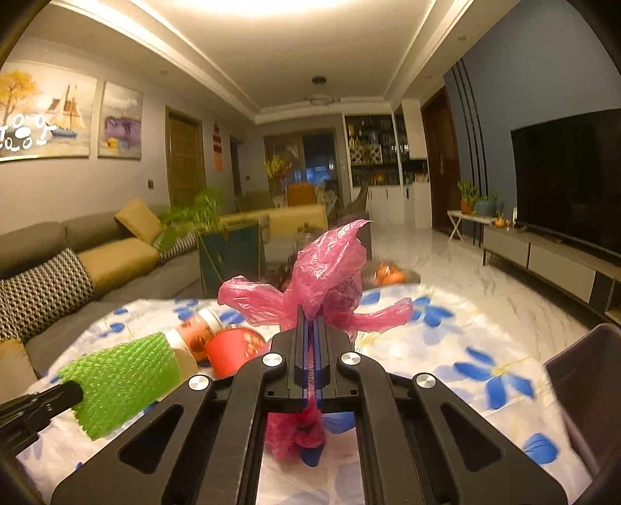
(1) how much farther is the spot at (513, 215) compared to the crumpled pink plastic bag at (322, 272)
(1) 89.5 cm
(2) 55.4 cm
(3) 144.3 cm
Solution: (3) 144.3 cm
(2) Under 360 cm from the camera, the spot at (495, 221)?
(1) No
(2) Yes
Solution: (2) Yes
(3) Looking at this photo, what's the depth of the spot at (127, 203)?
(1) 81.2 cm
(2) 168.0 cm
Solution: (2) 168.0 cm
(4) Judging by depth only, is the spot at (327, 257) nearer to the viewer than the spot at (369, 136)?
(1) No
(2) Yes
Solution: (2) Yes
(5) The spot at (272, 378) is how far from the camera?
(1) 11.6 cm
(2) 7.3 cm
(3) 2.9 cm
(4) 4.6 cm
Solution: (2) 7.3 cm
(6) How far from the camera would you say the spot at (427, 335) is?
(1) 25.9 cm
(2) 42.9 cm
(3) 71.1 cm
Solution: (1) 25.9 cm
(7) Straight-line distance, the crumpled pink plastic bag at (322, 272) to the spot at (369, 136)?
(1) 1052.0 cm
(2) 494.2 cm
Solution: (2) 494.2 cm
